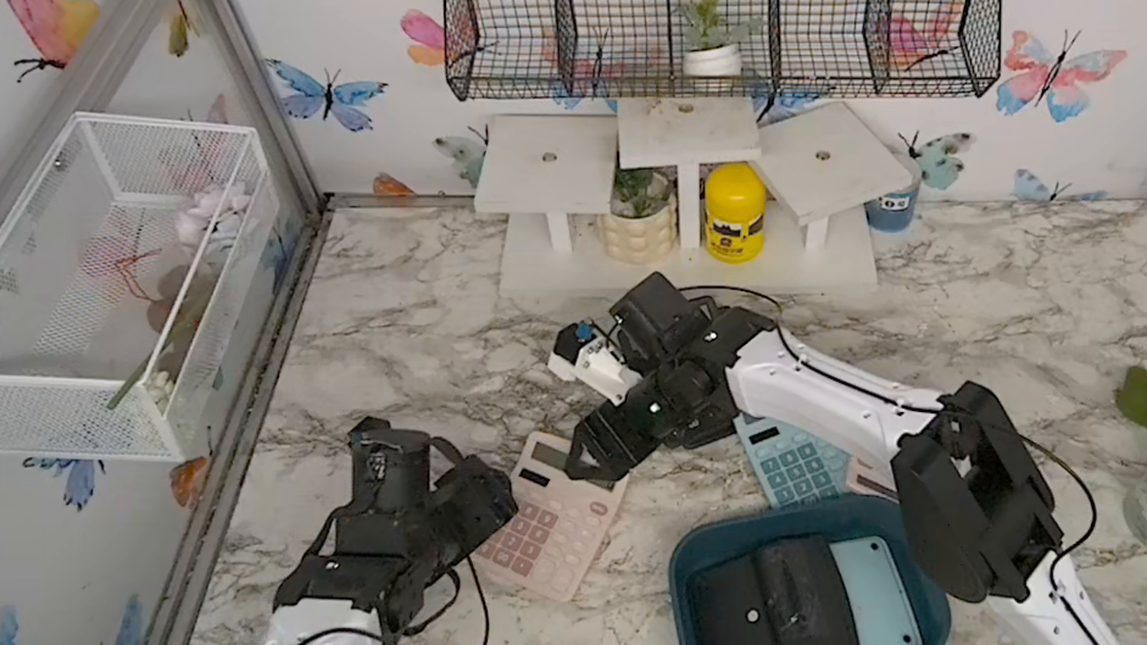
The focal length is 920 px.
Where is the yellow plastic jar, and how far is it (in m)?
(735, 196), 1.072 m
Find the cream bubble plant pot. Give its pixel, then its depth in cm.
(640, 224), 110.0 cm
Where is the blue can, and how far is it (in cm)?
(894, 212), 116.8 cm
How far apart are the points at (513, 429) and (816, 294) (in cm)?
39.7
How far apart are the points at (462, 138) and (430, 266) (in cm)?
17.3
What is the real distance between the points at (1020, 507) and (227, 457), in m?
0.87
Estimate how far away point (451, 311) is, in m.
1.12
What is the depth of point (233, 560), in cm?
92.2
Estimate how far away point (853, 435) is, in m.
0.65
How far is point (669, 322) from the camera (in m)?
0.82
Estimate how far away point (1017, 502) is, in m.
0.65
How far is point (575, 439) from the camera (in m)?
0.88
